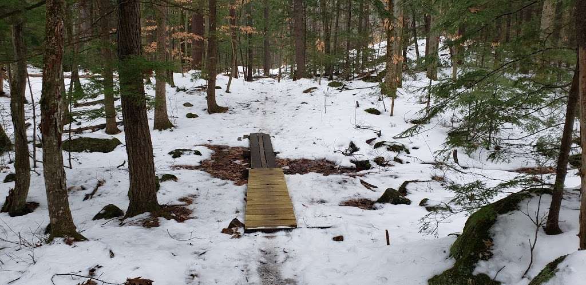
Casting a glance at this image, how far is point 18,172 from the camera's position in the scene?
5.96 m

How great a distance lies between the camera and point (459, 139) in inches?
141

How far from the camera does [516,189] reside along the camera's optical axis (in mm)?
5551

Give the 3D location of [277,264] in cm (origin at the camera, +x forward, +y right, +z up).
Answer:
(434, -22, -173)

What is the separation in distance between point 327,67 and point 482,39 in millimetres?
20863

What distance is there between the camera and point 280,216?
5.66 meters

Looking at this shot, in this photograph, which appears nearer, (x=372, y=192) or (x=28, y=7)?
(x=28, y=7)

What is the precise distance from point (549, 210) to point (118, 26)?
243 inches

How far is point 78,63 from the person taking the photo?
21.6 feet

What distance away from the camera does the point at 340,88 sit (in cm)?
1798

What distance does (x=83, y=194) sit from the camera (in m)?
6.69

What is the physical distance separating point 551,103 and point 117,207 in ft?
22.1

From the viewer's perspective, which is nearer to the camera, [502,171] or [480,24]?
[480,24]

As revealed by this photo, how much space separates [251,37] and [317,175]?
18.2 meters

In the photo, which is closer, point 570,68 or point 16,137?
point 570,68

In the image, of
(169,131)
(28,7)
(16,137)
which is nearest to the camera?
(28,7)

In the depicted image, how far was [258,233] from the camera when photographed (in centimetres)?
516

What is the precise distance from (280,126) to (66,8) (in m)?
9.94

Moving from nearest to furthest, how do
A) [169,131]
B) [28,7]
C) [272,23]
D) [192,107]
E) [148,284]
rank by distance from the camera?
[148,284] < [28,7] < [169,131] < [192,107] < [272,23]

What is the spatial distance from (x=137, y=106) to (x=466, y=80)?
4907mm

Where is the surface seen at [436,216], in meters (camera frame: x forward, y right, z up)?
(5.55, 2.60, -1.34)

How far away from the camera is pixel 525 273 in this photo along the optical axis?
2.65 m

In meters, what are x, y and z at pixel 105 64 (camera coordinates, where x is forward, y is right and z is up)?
(5.79, -3.54, 1.46)
